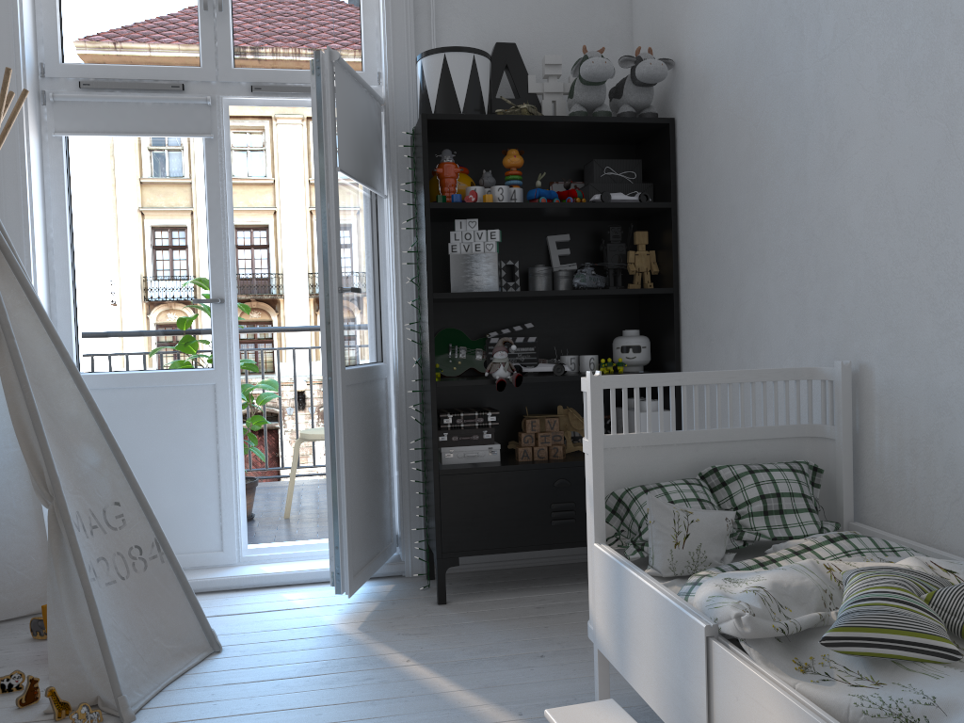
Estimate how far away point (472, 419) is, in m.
3.030
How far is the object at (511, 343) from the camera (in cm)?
316.4
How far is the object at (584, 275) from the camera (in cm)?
309.2
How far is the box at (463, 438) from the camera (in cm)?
305.9
